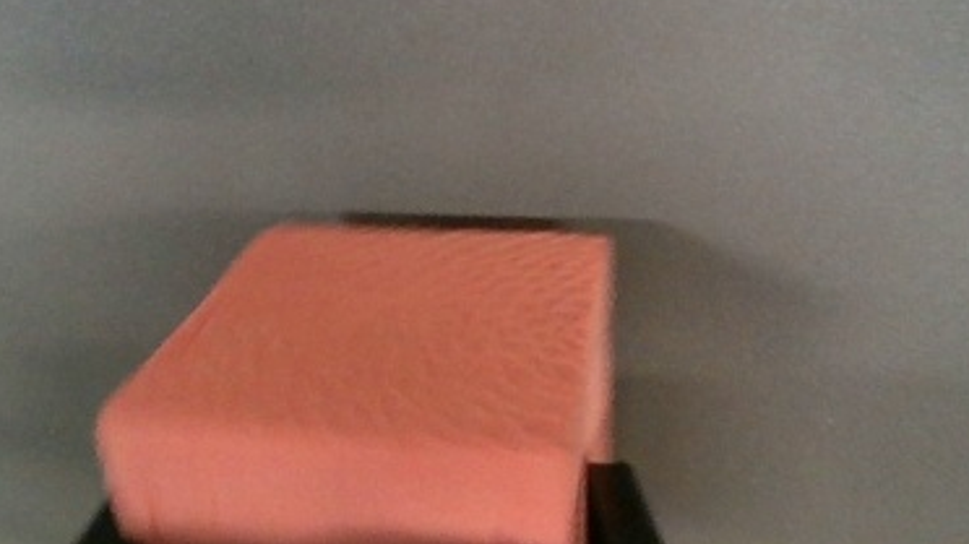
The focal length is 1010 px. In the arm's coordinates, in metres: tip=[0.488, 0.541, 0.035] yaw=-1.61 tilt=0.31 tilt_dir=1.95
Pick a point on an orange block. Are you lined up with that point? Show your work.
Orange block: at (345, 459)
Going straight down, the gripper lands at: (380, 506)
Gap right in the picture ≈ 0.007 m, ignoring height (the point only appears left of the landing spot because of the viewpoint)
Gap up in the picture ≈ 0.029 m
Picture right, in the arm's axes = (cos(yaw), sin(yaw)) = (cos(-1.61), sin(-1.61)) = (-0.039, -0.999)
Picture up, in the arm's axes = (-sin(yaw), cos(yaw)) = (0.999, -0.039)
Move = gap right * picture right + gap up * picture up = 0.007 * (-0.039, -0.999) + 0.029 * (0.999, -0.039) = (0.029, -0.008) m
New position = tip + move = (0.488, 0.541) + (0.029, -0.008) = (0.517, 0.533) m
Distance to move = sqrt(0.029^2 + (-0.008)^2) = 0.030 m
Lined up (within 0.02 m)? 0.030 >= 0.02, so no
